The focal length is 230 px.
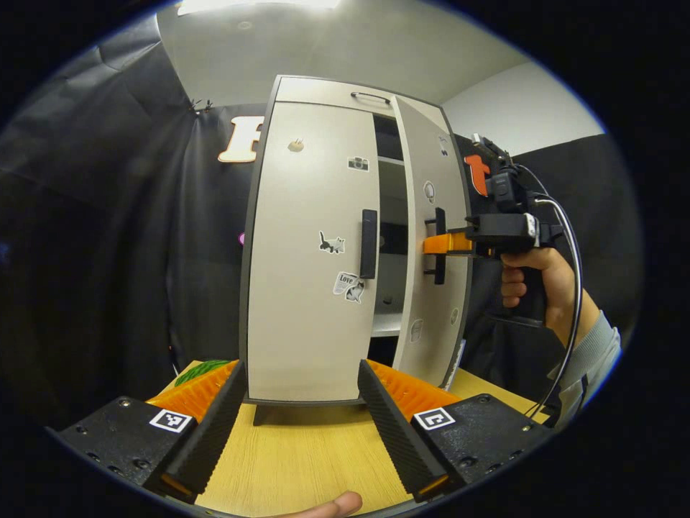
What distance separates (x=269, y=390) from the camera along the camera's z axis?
0.410 metres

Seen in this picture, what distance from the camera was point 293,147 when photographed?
0.422 metres

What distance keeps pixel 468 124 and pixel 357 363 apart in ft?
5.773

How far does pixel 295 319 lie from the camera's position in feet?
1.357

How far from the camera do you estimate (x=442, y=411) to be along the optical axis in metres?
0.070

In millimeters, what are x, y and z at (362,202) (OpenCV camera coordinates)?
(38, -128, 451)

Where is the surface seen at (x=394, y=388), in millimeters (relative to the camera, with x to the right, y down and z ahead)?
(31, 80, 107)

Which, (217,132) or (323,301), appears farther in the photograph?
(217,132)

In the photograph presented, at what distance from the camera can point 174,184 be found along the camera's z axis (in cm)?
68.2

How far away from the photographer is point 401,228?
31.28 inches

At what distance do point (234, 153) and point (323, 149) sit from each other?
21.09 inches

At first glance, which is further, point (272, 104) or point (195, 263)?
point (195, 263)

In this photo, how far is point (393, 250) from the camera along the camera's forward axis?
0.790m

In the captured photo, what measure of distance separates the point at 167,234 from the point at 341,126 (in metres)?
0.756

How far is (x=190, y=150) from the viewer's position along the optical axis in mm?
723

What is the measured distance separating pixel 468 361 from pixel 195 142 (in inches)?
72.83

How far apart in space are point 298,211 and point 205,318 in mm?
667

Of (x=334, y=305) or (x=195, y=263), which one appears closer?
(x=334, y=305)

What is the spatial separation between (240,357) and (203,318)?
0.498 meters

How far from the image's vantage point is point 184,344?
28.05 inches

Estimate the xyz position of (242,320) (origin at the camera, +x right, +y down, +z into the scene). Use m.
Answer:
(-0.187, 0.132, 0.383)
